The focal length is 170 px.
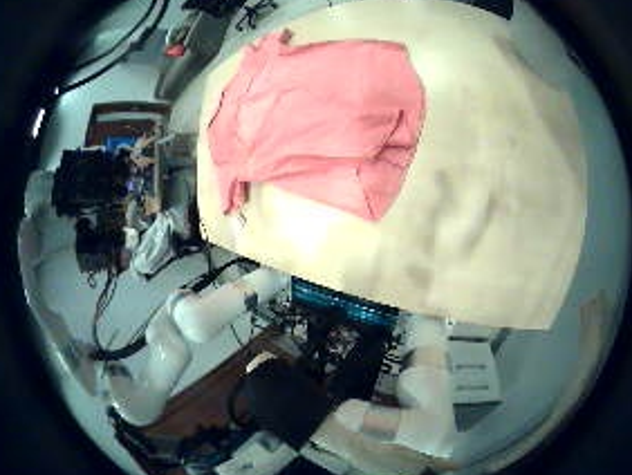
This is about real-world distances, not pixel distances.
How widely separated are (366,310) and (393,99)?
47.1cm

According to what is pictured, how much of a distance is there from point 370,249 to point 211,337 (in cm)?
39.7

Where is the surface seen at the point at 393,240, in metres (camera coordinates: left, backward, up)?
(-0.145, -0.299, -0.007)

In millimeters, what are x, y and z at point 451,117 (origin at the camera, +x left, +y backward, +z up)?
(-228, -190, 201)

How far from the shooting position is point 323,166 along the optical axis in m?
0.317

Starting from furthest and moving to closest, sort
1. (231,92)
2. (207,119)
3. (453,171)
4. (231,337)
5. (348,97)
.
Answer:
(231,337), (207,119), (231,92), (348,97), (453,171)

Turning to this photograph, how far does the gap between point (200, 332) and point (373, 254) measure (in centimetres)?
39.9

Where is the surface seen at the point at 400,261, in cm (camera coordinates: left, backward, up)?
(-16.0, -30.0, -4.6)

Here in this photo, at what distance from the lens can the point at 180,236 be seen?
1204mm

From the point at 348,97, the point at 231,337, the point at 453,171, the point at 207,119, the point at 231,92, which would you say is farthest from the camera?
the point at 231,337

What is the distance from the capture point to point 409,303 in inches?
12.12

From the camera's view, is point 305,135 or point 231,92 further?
point 231,92

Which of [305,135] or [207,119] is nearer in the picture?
[305,135]

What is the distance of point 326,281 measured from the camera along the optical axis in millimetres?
399

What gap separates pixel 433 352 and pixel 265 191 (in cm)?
51.0

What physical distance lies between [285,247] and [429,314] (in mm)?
379

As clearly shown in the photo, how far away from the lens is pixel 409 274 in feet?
0.974

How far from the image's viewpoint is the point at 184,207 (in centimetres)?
119.1

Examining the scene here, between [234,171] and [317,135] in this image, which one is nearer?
[317,135]

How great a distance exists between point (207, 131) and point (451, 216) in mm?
763

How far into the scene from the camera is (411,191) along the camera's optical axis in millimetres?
263

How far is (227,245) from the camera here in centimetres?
58.7

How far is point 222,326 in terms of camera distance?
336 millimetres
